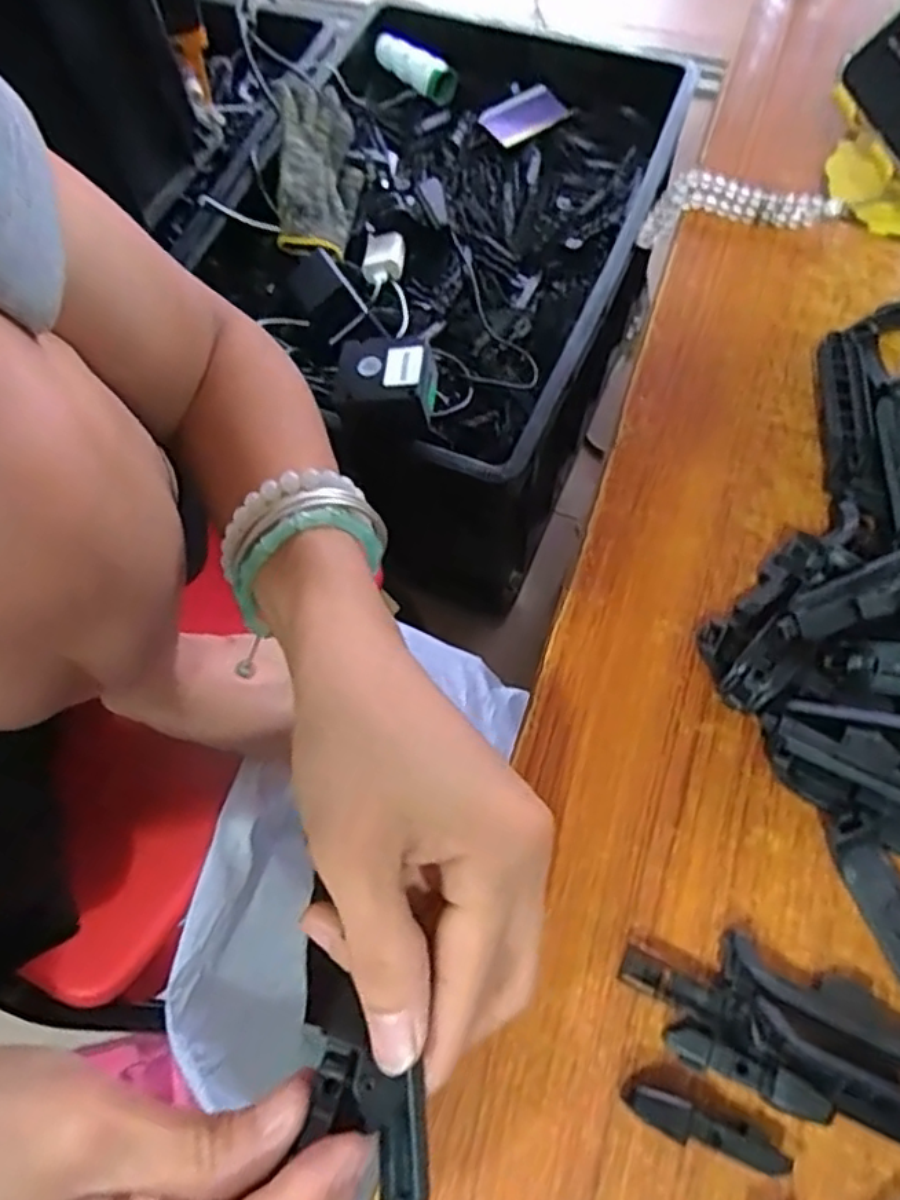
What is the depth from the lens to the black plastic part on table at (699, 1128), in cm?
24.4
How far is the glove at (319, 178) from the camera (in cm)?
85.3
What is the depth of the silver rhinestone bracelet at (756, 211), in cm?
41.2
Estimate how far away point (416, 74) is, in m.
0.944
